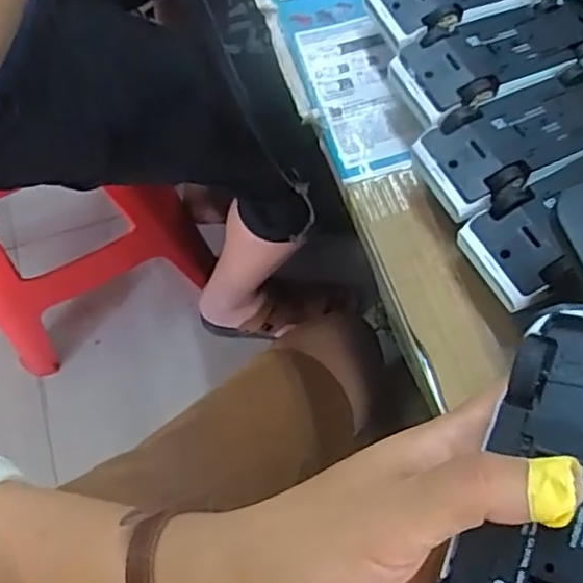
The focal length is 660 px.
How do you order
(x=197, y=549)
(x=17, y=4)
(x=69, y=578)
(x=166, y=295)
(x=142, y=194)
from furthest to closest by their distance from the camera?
(x=166, y=295) → (x=142, y=194) → (x=17, y=4) → (x=69, y=578) → (x=197, y=549)

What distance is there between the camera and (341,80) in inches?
16.38

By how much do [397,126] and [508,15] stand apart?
89mm

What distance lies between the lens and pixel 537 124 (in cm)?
35.3

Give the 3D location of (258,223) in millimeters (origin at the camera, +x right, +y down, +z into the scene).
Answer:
(-39, -81, 787)

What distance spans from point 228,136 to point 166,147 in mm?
68

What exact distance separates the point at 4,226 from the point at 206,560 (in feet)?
3.705

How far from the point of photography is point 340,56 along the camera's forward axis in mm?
422

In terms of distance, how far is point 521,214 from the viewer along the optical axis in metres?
0.329

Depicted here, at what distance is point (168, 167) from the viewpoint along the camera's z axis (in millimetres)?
719

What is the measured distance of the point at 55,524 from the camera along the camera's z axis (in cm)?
24.9

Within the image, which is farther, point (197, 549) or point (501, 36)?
point (501, 36)

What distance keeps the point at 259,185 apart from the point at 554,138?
42.5 cm

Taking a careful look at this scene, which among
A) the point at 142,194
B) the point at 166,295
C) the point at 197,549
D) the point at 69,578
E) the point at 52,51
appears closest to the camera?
the point at 197,549

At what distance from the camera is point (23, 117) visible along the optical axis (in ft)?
2.191

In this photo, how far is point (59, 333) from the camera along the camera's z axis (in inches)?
45.00

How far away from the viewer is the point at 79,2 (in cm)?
68.4

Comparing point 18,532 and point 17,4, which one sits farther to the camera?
point 17,4

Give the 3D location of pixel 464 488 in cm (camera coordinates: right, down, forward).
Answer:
(4.6, 5.3, 17.5)

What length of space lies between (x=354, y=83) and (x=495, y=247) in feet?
0.497

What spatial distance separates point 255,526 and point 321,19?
34.5 centimetres

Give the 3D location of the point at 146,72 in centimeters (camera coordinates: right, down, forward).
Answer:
(-14.4, -21.7, 66.4)

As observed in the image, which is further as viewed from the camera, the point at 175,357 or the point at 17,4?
the point at 175,357
